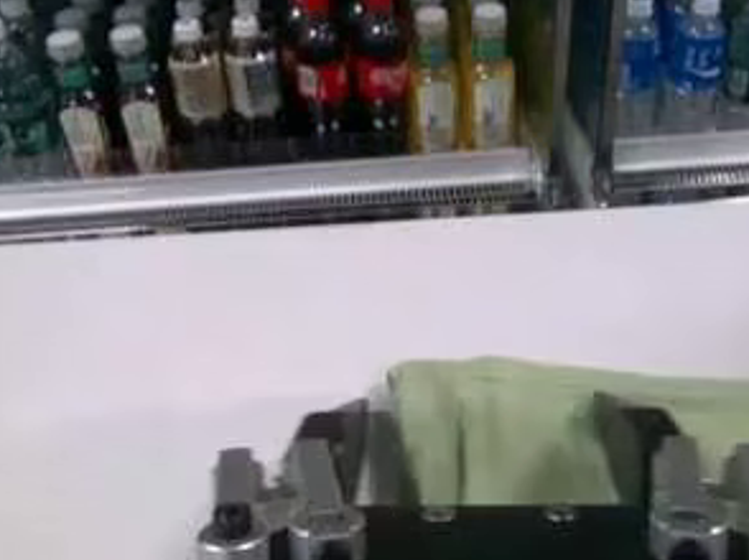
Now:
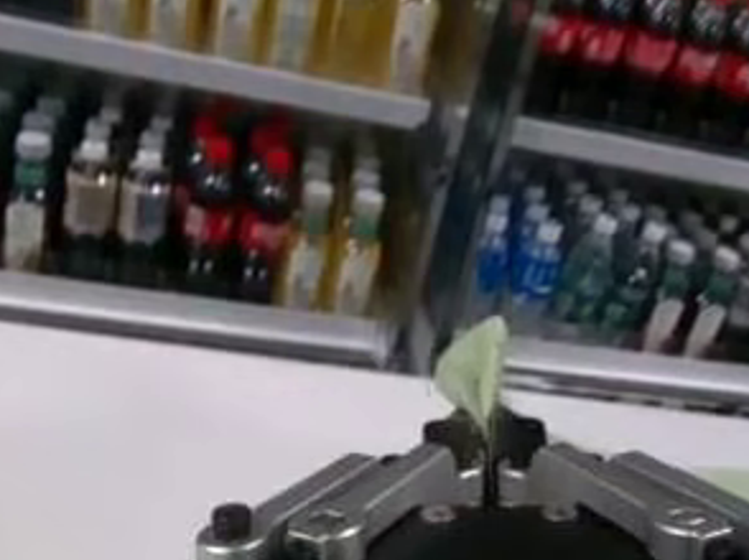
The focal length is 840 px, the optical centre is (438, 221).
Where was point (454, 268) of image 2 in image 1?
[598, 72]
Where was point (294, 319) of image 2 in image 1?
[436, 164]
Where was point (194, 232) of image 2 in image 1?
[311, 94]
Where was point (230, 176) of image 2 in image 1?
[333, 25]
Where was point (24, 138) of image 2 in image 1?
[117, 35]
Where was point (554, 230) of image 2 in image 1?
[711, 1]
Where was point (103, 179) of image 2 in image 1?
[205, 59]
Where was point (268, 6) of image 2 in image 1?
out of view
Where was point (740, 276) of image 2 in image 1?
out of view
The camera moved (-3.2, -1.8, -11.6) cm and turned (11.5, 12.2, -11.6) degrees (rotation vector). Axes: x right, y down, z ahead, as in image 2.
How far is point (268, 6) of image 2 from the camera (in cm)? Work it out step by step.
Same point in image 1: out of view, so can't triangulate
Depth ≈ 102.6 cm
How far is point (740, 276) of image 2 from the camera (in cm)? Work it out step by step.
Same point in image 1: out of view, so can't triangulate
Depth ≈ 129.4 cm
